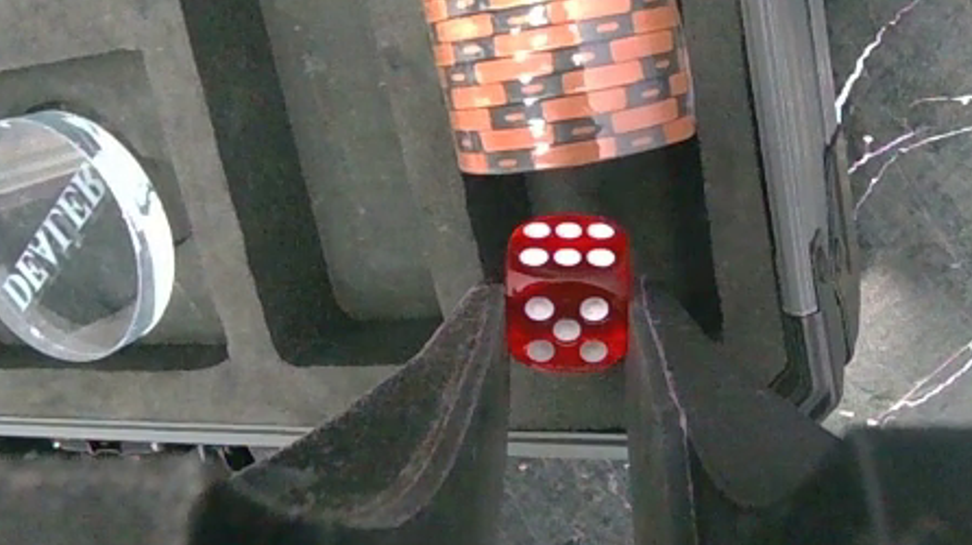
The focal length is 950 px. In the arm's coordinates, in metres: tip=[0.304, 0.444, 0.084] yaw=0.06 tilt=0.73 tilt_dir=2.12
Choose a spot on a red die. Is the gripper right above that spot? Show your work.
Red die: pixel (565, 251)
Spot straight below the gripper: (571, 294)
Offset right in the picture ~ 0.000 m
Offset up in the picture ~ 0.008 m
Picture right, in the arm's axes = (cos(yaw), sin(yaw)) = (cos(0.06), sin(0.06)) = (0.998, 0.060)
Picture up, in the arm's axes = (-sin(yaw), cos(yaw)) = (-0.060, 0.998)
Move = offset right * picture right + offset up * picture up = 0.000 * (0.998, 0.060) + 0.008 * (-0.060, 0.998) = (0.000, 0.008) m
Goal = tip + move = (0.304, 0.444) + (0.000, 0.008) = (0.304, 0.452) m
Distance to move = sqrt(0.000**2 + 0.008**2) = 0.008 m
Lined up (within 0.02 m)? 0.008 < 0.02, so yes
